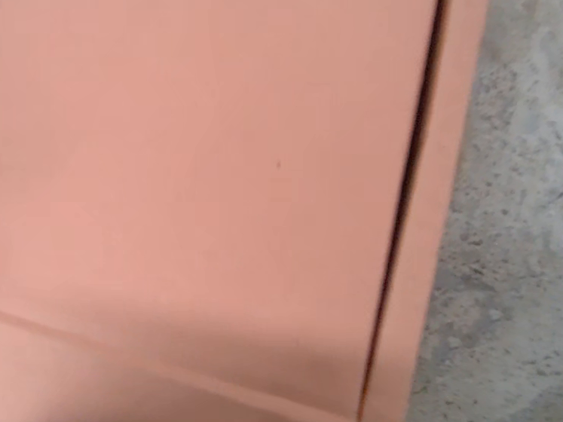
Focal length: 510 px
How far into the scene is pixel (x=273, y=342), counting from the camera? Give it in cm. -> Approximately 9.2 cm
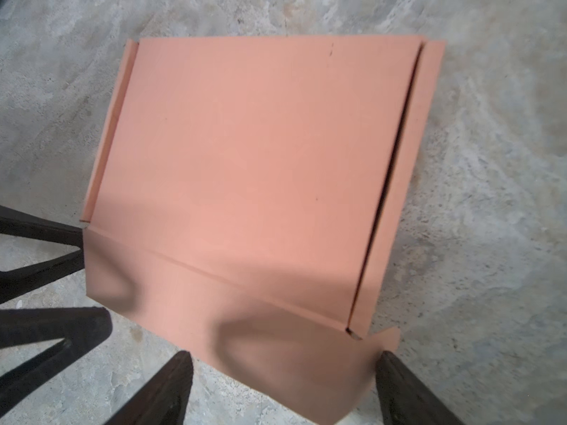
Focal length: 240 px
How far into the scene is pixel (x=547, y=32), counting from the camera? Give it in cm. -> Approximately 11.5 cm
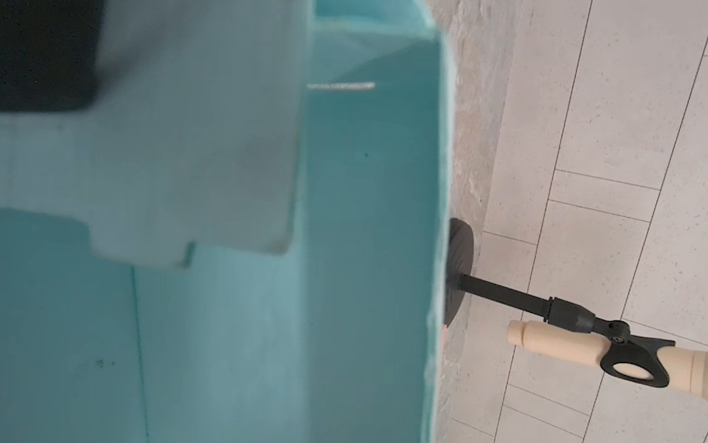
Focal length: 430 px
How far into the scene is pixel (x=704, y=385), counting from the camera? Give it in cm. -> Approximately 31.3 cm
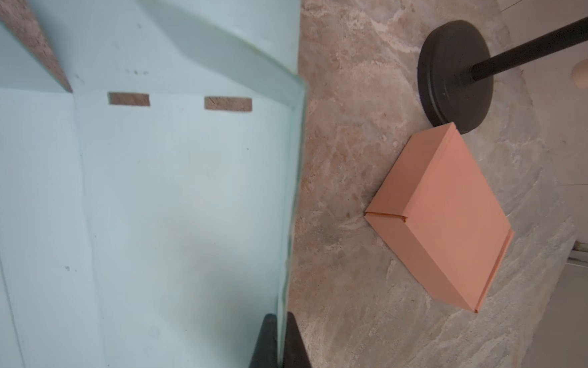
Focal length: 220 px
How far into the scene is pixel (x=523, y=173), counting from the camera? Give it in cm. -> Approximately 37.4 cm
